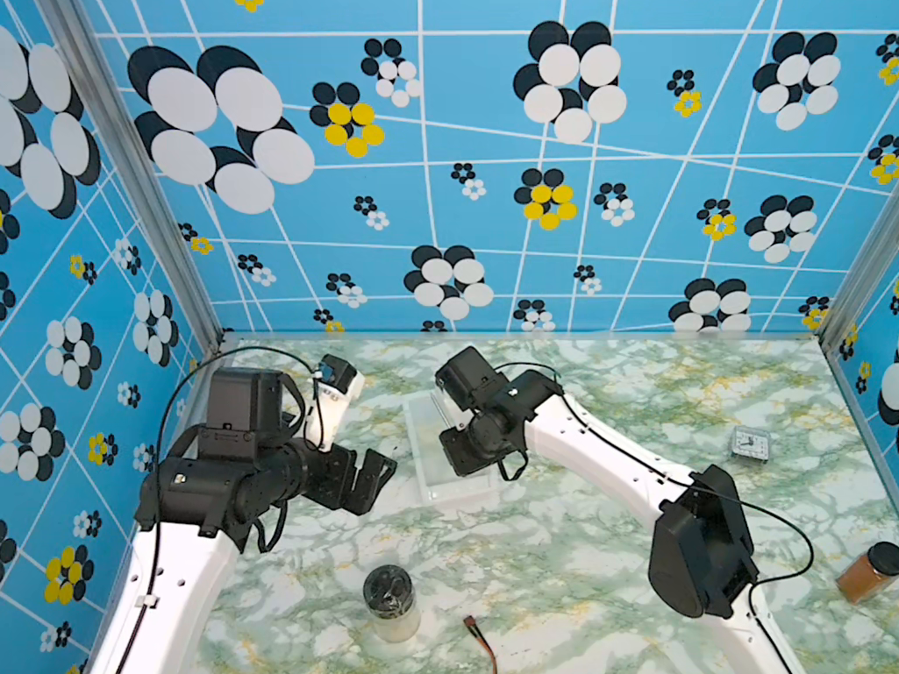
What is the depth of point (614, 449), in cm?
64.3
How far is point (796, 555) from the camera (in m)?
0.943
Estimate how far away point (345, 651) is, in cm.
86.4
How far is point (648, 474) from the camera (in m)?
0.618
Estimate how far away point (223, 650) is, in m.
0.865
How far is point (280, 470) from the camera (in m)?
0.595
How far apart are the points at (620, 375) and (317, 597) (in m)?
0.637
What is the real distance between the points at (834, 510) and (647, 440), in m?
0.295
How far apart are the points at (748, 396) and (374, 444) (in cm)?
65.5
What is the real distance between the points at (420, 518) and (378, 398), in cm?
25.4
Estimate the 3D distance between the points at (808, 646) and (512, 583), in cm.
40.3
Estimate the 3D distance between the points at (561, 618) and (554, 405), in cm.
35.7
